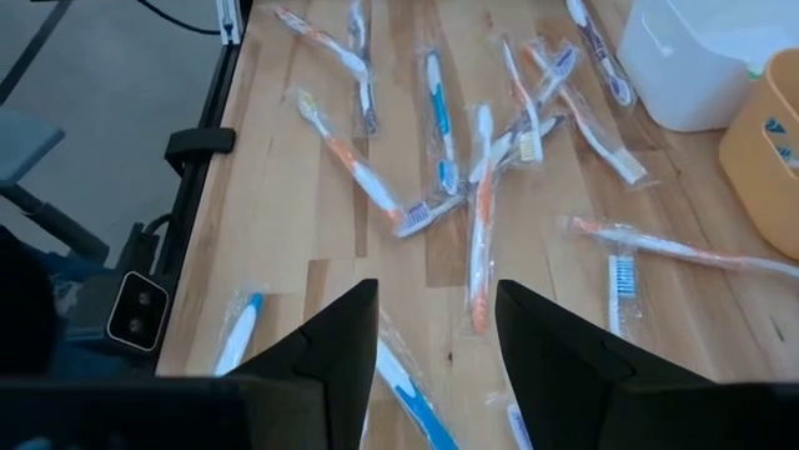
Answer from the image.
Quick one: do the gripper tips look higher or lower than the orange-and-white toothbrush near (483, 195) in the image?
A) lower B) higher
A) lower
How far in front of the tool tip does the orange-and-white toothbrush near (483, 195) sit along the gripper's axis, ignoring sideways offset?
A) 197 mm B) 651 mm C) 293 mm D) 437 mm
A) 197 mm
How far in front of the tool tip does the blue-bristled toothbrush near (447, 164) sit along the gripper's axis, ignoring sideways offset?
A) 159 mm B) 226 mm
B) 226 mm
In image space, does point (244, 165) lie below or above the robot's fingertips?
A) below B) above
B) above
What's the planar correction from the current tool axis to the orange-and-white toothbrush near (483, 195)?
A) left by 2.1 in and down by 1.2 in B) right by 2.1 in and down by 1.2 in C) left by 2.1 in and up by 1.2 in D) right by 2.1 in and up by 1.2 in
B) right by 2.1 in and down by 1.2 in
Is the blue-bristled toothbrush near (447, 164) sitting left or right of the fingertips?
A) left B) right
B) right
